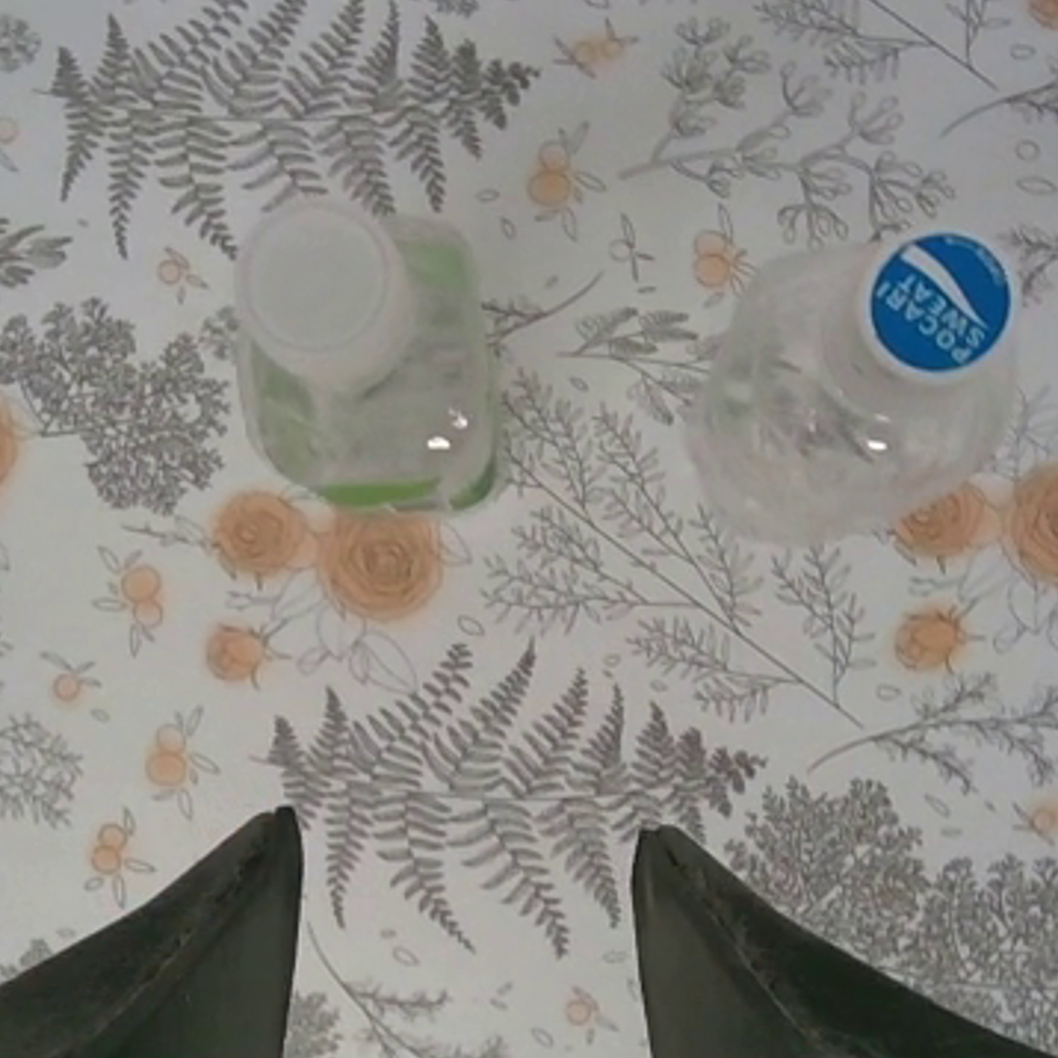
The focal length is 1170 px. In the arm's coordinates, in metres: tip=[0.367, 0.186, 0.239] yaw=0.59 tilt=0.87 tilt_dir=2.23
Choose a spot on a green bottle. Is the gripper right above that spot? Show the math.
Green bottle: pixel (364, 359)
Spot straight below the gripper: (536, 751)
Gap right in the image ≈ -0.026 m
Gap up in the image ≈ 0.082 m
Image right, in the arm's axes = (cos(yaw), sin(yaw)) = (cos(0.59), sin(0.59)) = (0.831, 0.556)
Image up, in the arm's axes = (-sin(yaw), cos(yaw)) = (-0.556, 0.831)
Move = gap right × image right + gap up × image up = -0.026 × (0.831, 0.556) + 0.082 × (-0.556, 0.831) = (-0.067, 0.054) m
Target = tip + move = (0.367, 0.186) + (-0.067, 0.054) = (0.300, 0.240) m
Distance to move = √((-0.067)² + 0.054²) = 0.086 m
Lined up (within 0.02 m)? 0.086 ≥ 0.02, so no
